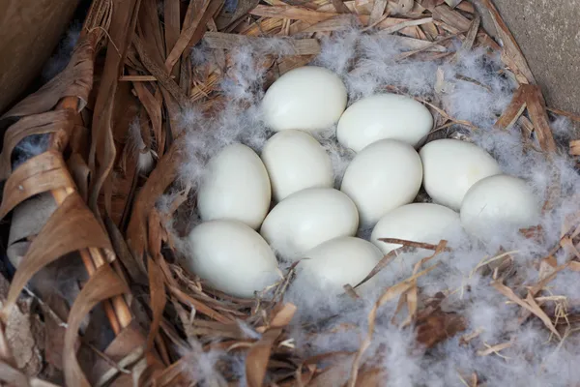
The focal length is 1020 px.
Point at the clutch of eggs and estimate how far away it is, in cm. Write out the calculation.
Location: (361, 196)
Edges: (198, 211), (523, 182)
Apparent span = √((523 - 198)² + (211 - 182)²) = 326 px
Actual span ≈ 21.5 cm
Distance from the camera = focal length · actual span / apparent span = 1020 · 21.5 / 326 = 67.3 cm
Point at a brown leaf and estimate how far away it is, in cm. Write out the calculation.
Location: (151, 198)
Edges: (130, 248), (176, 141)
Apparent span = √((176 - 130)² + (248 - 141)²) = 116 px
Actual span ≈ 7.3 cm
Distance from the camera = focal length · actual span / apparent span = 1020 · 7.3 / 116 = 64.2 cm
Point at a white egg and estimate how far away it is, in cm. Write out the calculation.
Location: (309, 221)
Edges: (263, 236), (354, 205)
Apparent span = √((354 - 263)² + (236 - 205)²) = 96 px
Actual span ≈ 6.2 cm
Distance from the camera = focal length · actual span / apparent span = 1020 · 6.2 / 96 = 65.9 cm
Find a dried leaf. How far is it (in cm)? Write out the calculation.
Location: (246, 40)
Edges: (203, 39), (319, 47)
Apparent span = √((319 - 203)² + (47 - 39)²) = 116 px
Actual span ≈ 8.5 cm
Distance from the camera = focal length · actual span / apparent span = 1020 · 8.5 / 116 = 74.7 cm
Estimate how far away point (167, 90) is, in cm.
70.8
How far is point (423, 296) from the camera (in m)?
0.598
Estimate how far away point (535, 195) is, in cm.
65.7
